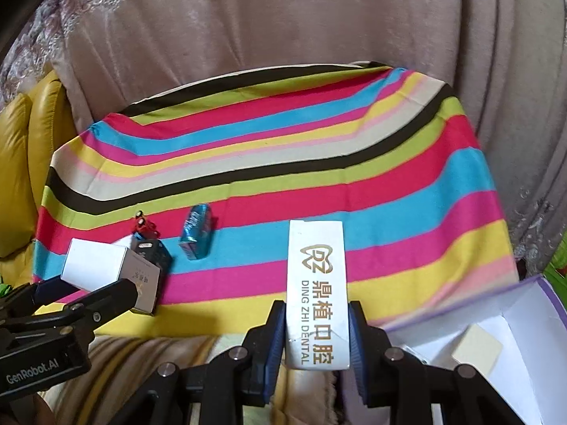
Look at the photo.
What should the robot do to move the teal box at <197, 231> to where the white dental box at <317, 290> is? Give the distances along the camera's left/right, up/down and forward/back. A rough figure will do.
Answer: 14 centimeters to the right, 4 centimeters down, 15 centimeters back
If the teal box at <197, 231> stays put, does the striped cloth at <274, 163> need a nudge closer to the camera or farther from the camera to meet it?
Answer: closer
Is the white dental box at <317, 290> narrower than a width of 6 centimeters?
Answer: yep
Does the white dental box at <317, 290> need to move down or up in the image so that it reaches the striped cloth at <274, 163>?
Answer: up
